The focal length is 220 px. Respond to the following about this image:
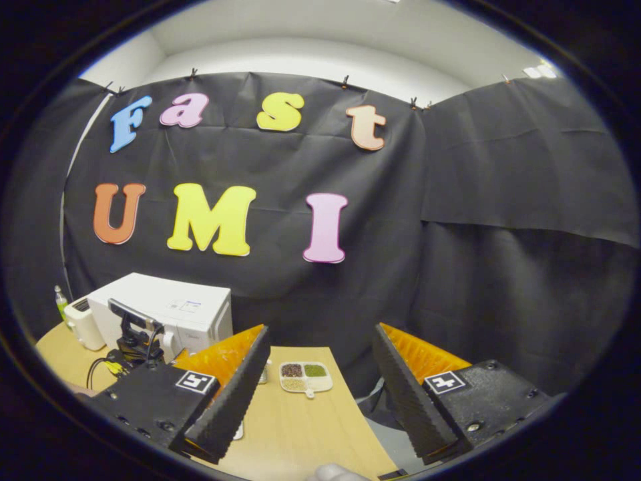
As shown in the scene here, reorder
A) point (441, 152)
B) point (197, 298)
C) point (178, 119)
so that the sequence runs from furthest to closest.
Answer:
point (441, 152) > point (178, 119) > point (197, 298)

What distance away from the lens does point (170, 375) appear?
2.31 inches

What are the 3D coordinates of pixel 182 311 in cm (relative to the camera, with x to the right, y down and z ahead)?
(-36.6, 21.2, 45.3)

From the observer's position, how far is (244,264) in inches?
32.58

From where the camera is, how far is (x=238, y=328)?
2.701ft

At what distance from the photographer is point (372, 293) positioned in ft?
3.037

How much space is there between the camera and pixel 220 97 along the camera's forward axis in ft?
2.427

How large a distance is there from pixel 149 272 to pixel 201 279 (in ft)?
0.807

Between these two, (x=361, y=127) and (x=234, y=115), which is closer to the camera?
(x=234, y=115)

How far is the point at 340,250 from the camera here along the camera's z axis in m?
0.898

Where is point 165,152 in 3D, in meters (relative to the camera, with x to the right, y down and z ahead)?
(-0.654, -0.433, 0.659)

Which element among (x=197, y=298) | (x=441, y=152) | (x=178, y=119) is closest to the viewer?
(x=197, y=298)

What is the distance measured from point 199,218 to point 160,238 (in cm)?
19.9

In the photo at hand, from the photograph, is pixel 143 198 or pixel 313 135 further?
pixel 313 135

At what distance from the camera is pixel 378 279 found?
92.7 centimetres

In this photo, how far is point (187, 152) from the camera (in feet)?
2.353

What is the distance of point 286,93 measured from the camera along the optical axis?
2.682ft

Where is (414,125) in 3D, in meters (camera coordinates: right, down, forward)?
(0.525, -0.725, 0.947)

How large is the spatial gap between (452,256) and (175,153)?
126.6cm

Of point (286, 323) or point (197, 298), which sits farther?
point (286, 323)

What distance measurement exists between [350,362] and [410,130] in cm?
142.8

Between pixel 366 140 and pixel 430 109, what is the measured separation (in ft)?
1.724

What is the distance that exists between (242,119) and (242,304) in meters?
0.943
